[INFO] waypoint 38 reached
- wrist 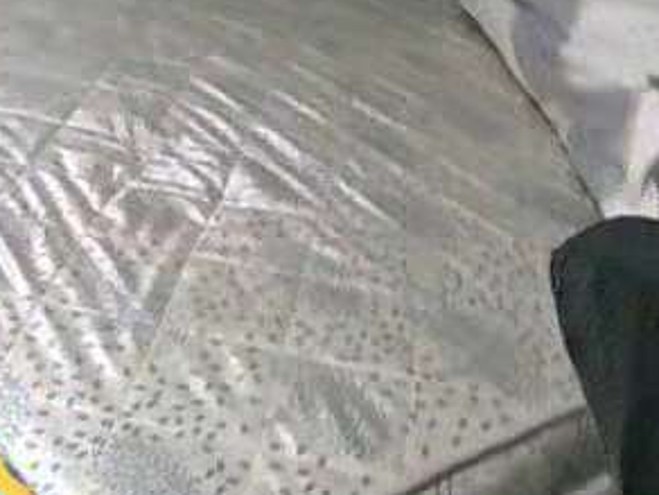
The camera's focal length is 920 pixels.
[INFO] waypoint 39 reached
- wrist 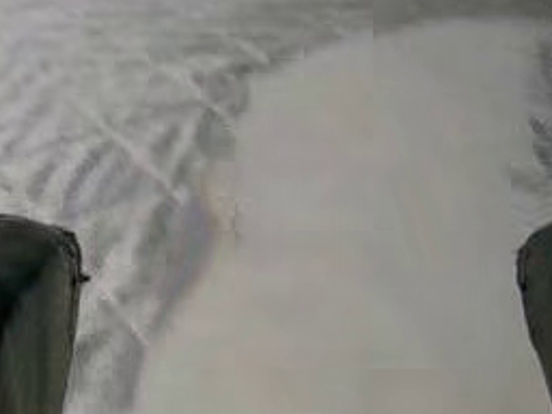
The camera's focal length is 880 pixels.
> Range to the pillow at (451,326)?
About 28.4 centimeters.
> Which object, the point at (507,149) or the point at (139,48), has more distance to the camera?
The point at (139,48) lies farther out.
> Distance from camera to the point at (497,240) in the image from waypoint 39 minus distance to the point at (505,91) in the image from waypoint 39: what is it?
That's about -9.2 centimeters.
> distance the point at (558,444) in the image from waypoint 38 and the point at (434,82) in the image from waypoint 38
Somewhere around 56.0 centimeters.
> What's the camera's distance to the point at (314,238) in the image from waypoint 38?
Roughly 80.8 centimeters.
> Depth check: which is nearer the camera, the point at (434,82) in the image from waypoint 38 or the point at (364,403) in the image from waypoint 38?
Looks like the point at (364,403) in the image from waypoint 38.
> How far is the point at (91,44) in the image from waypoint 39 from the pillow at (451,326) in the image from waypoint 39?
Best guess: 60.3 centimeters.
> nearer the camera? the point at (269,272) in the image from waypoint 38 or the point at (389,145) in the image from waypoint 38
The point at (269,272) in the image from waypoint 38 sits closer.
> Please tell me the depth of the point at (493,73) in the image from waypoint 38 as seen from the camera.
It's about 118.4 centimeters away.
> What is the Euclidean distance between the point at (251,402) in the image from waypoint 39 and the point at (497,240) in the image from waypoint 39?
10.4 centimeters
